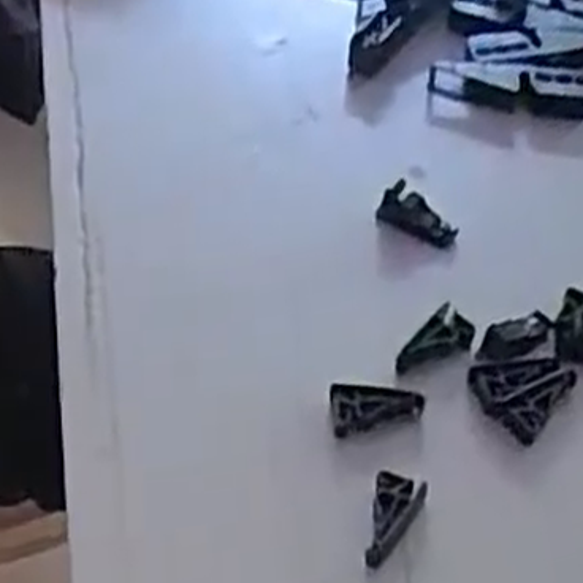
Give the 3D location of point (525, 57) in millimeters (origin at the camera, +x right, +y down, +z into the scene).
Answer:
(95, -95, 500)

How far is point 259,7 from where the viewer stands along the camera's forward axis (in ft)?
1.746

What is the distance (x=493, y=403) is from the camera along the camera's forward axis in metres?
0.392

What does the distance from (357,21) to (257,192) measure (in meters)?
0.108

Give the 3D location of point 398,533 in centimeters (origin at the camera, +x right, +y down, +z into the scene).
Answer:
(3.2, 7.2, 35.9)

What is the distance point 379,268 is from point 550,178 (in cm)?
8.3

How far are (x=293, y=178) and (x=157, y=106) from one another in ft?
0.225

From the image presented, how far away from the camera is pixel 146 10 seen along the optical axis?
0.545 metres

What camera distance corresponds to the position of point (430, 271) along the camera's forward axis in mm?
434

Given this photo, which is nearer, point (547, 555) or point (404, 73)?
point (547, 555)

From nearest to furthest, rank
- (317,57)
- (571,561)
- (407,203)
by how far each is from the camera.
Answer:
(571,561), (407,203), (317,57)

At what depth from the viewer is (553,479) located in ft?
1.240

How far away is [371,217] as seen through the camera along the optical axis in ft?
1.475

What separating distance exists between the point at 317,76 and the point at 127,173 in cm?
8.8

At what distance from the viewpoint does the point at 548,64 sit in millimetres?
499

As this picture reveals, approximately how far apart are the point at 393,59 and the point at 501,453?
0.631ft

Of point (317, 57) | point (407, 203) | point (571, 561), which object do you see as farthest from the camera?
point (317, 57)

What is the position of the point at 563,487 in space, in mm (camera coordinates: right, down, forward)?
(85, 61, 376)

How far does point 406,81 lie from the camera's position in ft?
1.651

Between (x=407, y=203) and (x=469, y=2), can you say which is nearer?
(x=407, y=203)

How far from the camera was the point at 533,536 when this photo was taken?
0.363m

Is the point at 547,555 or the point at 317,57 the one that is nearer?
the point at 547,555

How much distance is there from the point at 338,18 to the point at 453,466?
22.5 centimetres
